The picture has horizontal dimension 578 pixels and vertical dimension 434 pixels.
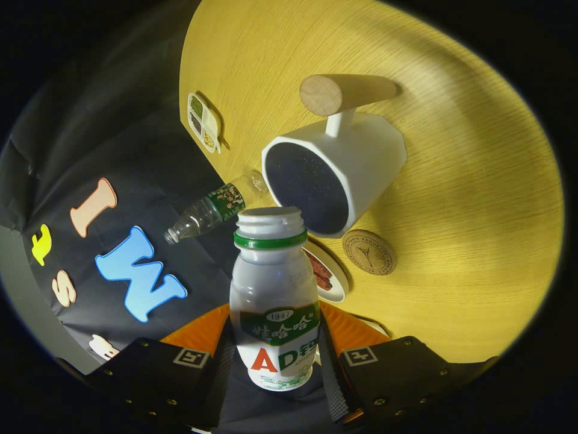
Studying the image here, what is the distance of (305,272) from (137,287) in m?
0.758

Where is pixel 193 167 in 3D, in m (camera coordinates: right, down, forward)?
(-0.370, -0.225, 0.689)

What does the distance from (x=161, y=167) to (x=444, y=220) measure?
0.865 meters

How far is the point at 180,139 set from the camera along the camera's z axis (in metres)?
0.696

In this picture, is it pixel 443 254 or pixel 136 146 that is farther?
pixel 136 146

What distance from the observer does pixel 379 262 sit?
0.276 meters

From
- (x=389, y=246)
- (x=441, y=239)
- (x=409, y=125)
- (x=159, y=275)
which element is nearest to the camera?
(x=409, y=125)

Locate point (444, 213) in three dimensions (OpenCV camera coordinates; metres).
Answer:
(0.164, -0.007, 0.160)

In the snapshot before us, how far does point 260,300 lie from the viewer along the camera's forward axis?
0.304ft

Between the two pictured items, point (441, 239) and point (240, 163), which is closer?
point (441, 239)

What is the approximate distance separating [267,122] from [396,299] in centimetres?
42.5

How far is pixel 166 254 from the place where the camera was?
23.36 inches

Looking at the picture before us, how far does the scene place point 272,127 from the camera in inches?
10.33

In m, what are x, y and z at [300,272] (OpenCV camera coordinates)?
(0.006, 0.034, 0.101)

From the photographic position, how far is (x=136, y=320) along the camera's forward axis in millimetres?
487

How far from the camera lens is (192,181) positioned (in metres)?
0.678

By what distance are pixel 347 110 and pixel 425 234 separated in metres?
0.187

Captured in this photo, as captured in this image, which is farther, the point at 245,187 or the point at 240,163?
the point at 240,163

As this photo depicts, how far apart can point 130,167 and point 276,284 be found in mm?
887

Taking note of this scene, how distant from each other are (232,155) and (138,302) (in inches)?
27.26

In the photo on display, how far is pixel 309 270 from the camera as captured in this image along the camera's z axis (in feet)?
0.352

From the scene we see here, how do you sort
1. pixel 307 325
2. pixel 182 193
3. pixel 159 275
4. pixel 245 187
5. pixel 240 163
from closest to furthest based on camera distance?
pixel 307 325 < pixel 245 187 < pixel 240 163 < pixel 159 275 < pixel 182 193

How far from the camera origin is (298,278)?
99 mm
